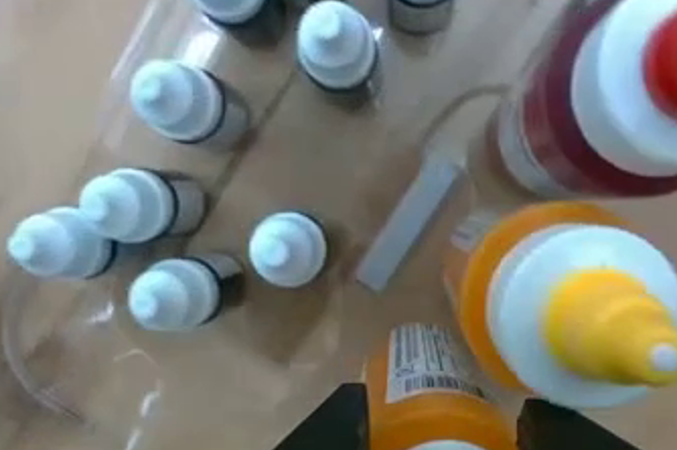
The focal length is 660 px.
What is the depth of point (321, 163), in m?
0.197
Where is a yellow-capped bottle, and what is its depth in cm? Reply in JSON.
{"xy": [564, 290], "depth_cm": 8.8}
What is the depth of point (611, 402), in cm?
9.3
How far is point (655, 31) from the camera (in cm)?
8.3
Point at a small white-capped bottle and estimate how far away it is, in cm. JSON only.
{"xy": [187, 104], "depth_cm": 15.0}
